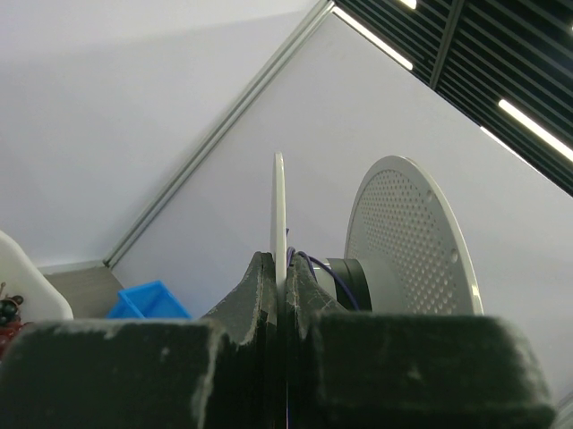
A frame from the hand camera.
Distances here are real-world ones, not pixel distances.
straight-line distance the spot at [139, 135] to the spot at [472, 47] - 2.896 meters
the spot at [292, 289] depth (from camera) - 0.099 meters
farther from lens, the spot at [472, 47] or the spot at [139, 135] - the spot at [472, 47]
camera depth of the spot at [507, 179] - 0.788 meters
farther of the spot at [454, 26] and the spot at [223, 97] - the spot at [454, 26]
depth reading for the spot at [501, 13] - 2.270 meters
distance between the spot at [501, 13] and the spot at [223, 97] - 2.318 meters
